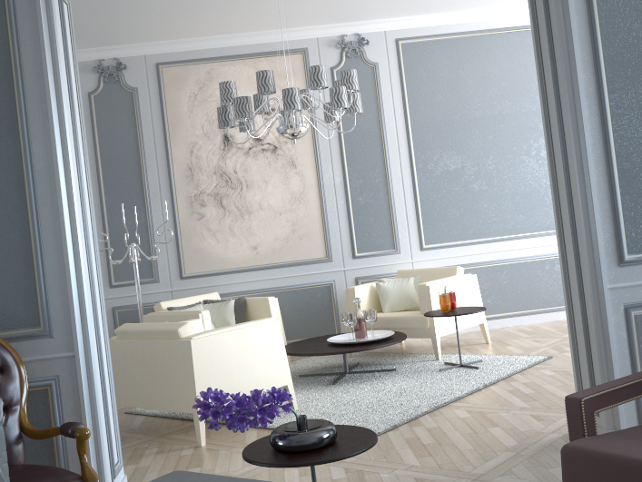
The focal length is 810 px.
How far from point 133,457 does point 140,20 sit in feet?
11.1

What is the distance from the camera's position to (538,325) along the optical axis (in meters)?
6.86

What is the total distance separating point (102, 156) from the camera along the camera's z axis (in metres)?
6.75

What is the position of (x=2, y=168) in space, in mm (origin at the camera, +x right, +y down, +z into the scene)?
(-1243, -284, 3138)

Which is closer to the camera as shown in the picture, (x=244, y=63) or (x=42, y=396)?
(x=42, y=396)

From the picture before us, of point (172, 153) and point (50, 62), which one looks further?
point (172, 153)

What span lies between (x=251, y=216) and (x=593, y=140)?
3938mm

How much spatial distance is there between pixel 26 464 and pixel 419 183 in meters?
4.46

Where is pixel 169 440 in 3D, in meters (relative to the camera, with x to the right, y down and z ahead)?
(-0.81, 1.07, 4.36)

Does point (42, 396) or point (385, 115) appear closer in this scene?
point (42, 396)

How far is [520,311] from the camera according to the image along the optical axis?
6.97m

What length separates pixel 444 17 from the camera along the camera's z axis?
689 centimetres

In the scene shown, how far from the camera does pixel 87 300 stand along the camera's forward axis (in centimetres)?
318

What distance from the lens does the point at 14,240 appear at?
10.3 feet

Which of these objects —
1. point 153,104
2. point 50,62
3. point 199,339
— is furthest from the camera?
point 153,104

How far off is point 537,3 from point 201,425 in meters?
2.61

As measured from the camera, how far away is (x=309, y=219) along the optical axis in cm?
686

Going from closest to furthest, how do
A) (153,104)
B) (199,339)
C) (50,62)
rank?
(50,62)
(199,339)
(153,104)

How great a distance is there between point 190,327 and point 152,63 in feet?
10.6

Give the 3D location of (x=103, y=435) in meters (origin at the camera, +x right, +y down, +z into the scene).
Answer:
(-0.86, 0.76, 3.20)

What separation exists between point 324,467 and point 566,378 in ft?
6.07

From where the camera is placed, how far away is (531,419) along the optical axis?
392 centimetres

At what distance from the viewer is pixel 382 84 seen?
688 cm
